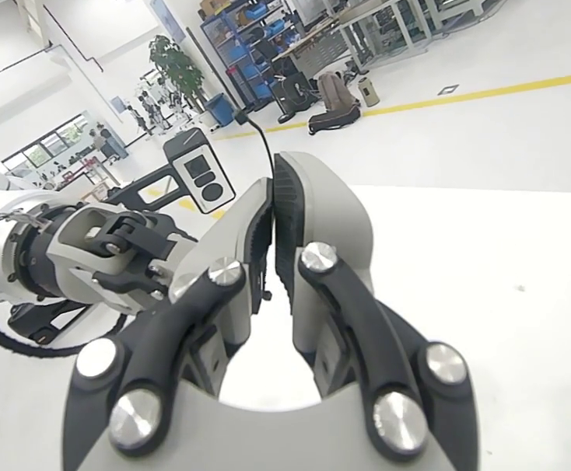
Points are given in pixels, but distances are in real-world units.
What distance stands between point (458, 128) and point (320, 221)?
231.0 centimetres

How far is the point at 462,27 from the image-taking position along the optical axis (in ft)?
10.428

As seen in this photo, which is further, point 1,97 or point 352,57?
point 1,97

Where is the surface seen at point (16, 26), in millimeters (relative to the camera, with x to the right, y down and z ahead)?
(-5156, -3995, 5802)

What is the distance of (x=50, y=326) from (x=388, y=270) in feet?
9.636

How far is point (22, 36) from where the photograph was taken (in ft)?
19.200

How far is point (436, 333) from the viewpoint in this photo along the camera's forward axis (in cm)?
46.1

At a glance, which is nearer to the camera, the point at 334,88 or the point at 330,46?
the point at 334,88

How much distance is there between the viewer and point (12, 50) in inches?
228.78

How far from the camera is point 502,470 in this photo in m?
0.345

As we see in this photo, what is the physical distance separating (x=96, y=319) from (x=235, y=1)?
13.008 feet

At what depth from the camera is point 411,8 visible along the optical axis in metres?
3.294

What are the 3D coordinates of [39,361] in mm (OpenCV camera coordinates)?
(-1786, 878, 2633)

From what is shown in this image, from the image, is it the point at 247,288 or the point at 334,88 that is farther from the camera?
the point at 334,88

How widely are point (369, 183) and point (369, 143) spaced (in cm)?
54.4

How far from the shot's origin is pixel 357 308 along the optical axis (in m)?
0.081

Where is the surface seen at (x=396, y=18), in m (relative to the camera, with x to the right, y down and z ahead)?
(1.155, -2.268, 3.287)

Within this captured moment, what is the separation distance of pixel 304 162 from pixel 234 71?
5.188m

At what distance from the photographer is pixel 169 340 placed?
7.7cm

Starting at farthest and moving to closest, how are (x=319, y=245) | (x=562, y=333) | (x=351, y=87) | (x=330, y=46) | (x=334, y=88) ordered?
(x=330, y=46) > (x=351, y=87) > (x=334, y=88) > (x=562, y=333) > (x=319, y=245)

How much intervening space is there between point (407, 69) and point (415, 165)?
174.1 centimetres

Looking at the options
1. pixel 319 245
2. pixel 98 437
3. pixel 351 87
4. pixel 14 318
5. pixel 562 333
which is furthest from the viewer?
pixel 351 87

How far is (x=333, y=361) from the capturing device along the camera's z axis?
88 millimetres
